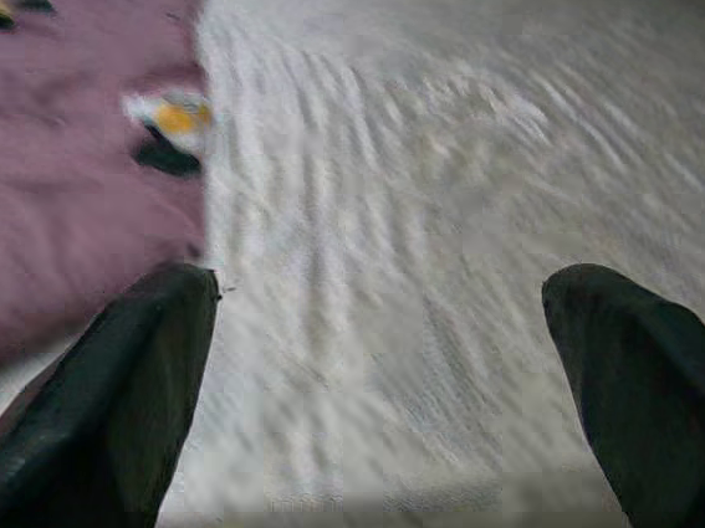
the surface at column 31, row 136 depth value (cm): 41.5
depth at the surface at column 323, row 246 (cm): 40.1
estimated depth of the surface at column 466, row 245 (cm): 42.3
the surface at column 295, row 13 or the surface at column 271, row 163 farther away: surface at column 295, row 13
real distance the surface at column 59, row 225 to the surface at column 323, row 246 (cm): 18.3
